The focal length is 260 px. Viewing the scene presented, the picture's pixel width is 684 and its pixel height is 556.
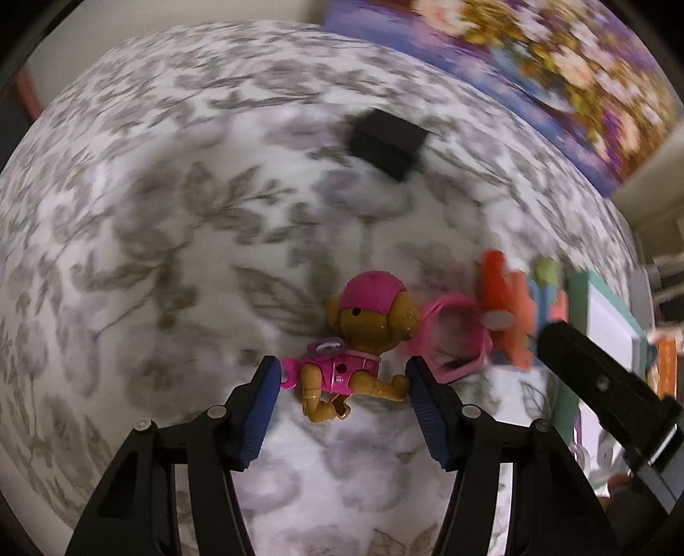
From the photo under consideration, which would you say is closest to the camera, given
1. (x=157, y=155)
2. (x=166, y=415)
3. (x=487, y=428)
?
(x=487, y=428)

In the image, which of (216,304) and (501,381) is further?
(501,381)

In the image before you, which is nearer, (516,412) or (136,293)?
(136,293)

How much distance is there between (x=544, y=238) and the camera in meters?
0.20

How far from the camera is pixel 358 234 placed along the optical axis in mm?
161

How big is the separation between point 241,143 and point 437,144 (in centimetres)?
16.6

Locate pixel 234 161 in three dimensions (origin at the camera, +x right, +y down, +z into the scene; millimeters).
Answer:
(-75, -94, 158)

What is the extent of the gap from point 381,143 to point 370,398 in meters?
0.16

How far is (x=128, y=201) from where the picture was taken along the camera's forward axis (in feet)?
0.45

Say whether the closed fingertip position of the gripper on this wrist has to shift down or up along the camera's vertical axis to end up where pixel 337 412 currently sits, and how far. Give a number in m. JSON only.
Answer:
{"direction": "down", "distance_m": 0.022}

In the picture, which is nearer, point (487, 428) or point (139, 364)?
point (487, 428)

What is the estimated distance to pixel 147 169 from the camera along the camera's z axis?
143 mm

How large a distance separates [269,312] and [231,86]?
0.22m

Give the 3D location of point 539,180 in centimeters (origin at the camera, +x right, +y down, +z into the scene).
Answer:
(23.3, -13.4, 22.3)

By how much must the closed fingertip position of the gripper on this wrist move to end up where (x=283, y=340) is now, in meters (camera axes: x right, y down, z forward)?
(-0.031, -0.010, 0.008)

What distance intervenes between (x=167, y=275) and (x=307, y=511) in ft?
0.54

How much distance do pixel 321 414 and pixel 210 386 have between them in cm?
6.4

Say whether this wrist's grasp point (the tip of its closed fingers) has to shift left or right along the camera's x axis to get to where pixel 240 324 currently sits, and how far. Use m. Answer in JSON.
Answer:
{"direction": "left", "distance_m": 0.054}

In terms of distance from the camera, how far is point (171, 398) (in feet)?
0.39

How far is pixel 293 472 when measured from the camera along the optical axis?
12.1 centimetres

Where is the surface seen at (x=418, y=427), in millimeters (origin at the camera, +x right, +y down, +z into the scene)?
(47, 80, 140)

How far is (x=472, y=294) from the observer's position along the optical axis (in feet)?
0.55

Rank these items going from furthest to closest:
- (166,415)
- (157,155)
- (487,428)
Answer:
(157,155) → (166,415) → (487,428)

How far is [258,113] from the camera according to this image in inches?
6.22

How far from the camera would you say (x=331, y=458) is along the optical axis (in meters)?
0.13

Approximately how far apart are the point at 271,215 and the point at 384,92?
0.18 m

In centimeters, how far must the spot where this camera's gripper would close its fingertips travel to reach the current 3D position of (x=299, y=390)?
2.8
